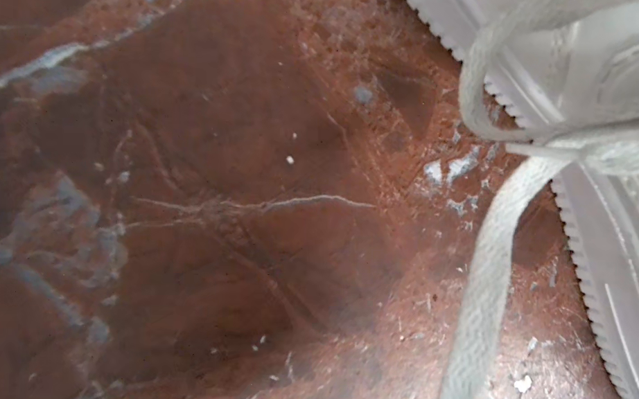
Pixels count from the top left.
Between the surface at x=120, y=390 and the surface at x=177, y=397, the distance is 1.3 cm.
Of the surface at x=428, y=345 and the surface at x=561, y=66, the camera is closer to the surface at x=561, y=66.
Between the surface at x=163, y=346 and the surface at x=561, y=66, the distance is 11.8 cm.
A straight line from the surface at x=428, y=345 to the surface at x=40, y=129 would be 11.4 cm long.
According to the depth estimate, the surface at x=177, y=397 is 13.5 cm from the camera.
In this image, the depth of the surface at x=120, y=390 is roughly 13.3 cm.
